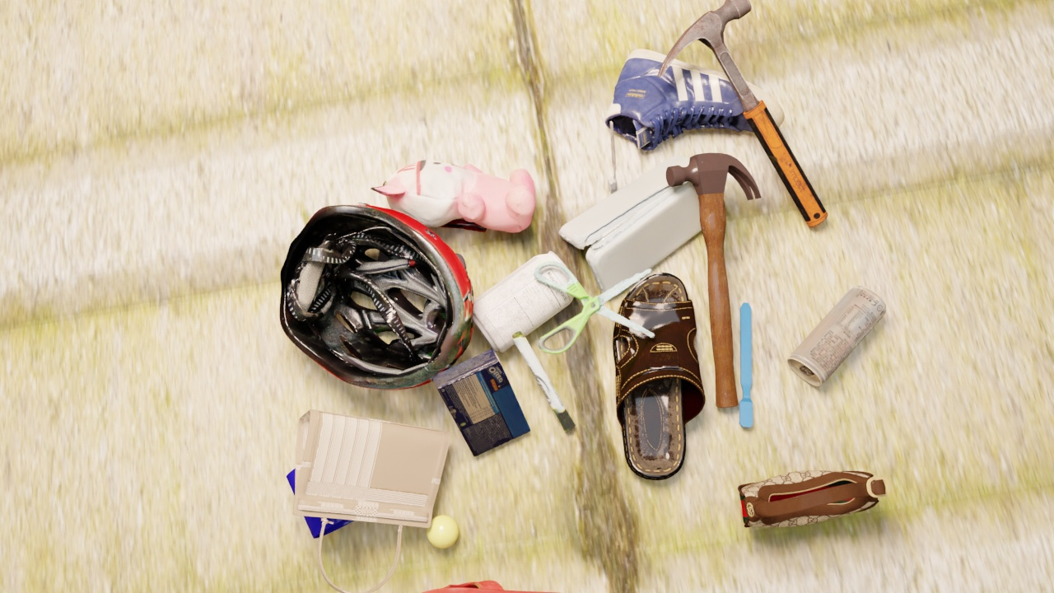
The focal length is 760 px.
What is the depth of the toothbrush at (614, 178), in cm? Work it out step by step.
Opposite edges: (613, 129), (612, 193)
Physical size across the view ~ 8.3 cm
Apparent size = sqrt((613 - 612)**2 + (193 - 129)**2) = 64 px
Depth = focal length * physical size / apparent size = 760 * 8.3 / 64 = 98.6 cm
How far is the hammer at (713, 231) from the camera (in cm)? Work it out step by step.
Opposite edges: (684, 166), (737, 405)
Physical size across the view ~ 31.2 cm
Apparent size = sqrt((737 - 684)**2 + (405 - 166)**2) = 245 px
Depth = focal length * physical size / apparent size = 760 * 31.2 / 245 = 96.8 cm
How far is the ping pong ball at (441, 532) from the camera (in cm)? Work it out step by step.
Opposite edges: (443, 514), (443, 549)
Physical size across the view ~ 4.3 cm
Apparent size = 549 - 514 = 35 px
Depth = focal length * physical size / apparent size = 760 * 4.3 / 35 = 93.4 cm
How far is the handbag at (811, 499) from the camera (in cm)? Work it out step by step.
Opposite edges: (741, 508), (885, 484)
Physical size across the view ~ 17.0 cm
Apparent size = sqrt((885 - 741)**2 + (508 - 484)**2) = 146 px
Depth = focal length * physical size / apparent size = 760 * 17.0 / 146 = 88.5 cm
